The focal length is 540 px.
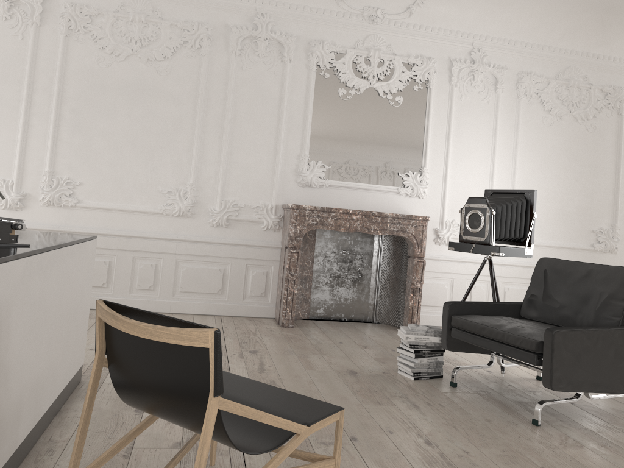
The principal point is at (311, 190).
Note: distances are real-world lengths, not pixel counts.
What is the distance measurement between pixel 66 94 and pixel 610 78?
640 cm

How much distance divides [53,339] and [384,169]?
14.0ft

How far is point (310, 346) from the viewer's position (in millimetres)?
4691

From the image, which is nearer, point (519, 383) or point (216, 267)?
point (519, 383)

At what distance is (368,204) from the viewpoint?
6.10 meters

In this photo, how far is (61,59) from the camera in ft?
18.0

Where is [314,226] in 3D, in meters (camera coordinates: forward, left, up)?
(5.49, -0.03, -0.37)

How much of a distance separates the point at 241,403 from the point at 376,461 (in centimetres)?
89

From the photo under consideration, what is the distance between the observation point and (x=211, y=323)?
17.4 ft

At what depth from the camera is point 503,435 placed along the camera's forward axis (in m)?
2.98

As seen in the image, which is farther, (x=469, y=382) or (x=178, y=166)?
(x=178, y=166)

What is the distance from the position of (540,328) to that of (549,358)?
16.5 inches

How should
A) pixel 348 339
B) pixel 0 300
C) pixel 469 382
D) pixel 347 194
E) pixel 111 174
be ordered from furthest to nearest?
pixel 347 194, pixel 111 174, pixel 348 339, pixel 469 382, pixel 0 300

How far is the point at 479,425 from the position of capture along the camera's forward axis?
3115 mm

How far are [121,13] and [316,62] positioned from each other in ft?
6.95

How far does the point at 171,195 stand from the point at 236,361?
2253mm

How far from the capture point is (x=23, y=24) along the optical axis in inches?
214

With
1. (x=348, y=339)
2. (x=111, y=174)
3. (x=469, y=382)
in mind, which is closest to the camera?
(x=469, y=382)

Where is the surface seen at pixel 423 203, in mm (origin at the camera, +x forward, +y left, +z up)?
(6229, -1293, -142)

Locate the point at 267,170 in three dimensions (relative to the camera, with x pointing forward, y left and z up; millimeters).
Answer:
(5881, 489, 225)

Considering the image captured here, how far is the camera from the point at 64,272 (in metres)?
2.59

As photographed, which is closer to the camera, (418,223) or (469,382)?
(469,382)

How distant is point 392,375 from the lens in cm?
399
